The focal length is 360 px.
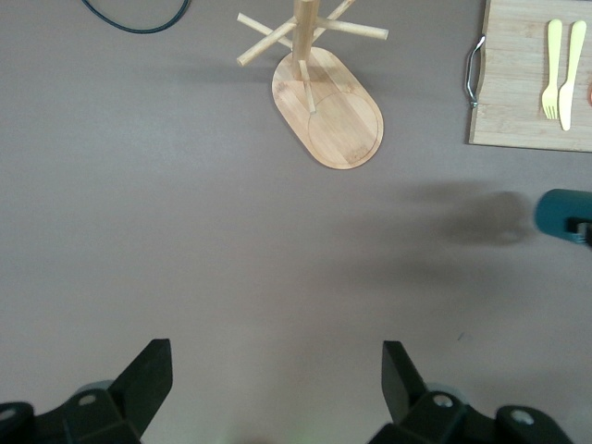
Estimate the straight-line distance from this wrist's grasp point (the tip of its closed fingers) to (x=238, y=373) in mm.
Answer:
562

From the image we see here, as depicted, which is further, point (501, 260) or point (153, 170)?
point (501, 260)

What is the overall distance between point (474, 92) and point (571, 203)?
0.247 metres

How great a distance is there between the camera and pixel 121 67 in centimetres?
58.7

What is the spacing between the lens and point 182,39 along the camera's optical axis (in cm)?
58.5

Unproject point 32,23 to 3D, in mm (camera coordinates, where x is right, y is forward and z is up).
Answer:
(-427, 572, 325)

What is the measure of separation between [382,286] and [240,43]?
1.601ft

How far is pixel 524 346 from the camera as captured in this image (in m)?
0.689

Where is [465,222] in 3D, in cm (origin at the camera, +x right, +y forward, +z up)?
(30.3, 64.9, 0.6)

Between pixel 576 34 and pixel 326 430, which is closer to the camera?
pixel 576 34

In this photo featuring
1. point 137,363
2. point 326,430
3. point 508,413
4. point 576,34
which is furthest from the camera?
point 326,430

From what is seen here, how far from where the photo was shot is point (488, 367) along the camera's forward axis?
0.693m

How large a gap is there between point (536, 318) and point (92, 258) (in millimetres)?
832

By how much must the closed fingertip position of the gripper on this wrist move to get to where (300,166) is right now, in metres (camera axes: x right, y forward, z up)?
(0.013, 0.458, 0.164)

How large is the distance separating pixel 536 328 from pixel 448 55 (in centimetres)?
53.5

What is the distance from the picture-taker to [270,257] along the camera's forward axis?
643mm

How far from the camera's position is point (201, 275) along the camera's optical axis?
643mm

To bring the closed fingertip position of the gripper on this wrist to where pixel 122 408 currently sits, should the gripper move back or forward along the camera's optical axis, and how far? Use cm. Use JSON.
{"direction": "back", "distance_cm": 5.2}

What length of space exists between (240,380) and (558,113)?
0.741 metres

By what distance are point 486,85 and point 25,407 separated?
0.696 m

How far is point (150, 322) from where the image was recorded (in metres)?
0.652

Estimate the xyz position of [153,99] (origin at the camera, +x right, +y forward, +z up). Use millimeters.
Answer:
(-244, 596, 212)

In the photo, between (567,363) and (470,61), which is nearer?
(470,61)

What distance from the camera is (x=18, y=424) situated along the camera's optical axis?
0.095 metres

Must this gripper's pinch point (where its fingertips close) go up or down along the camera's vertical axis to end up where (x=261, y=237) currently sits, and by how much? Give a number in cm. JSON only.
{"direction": "up", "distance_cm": 4.2}

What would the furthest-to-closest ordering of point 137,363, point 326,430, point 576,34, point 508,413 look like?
point 326,430
point 576,34
point 137,363
point 508,413

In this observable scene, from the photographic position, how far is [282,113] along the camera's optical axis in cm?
59.8
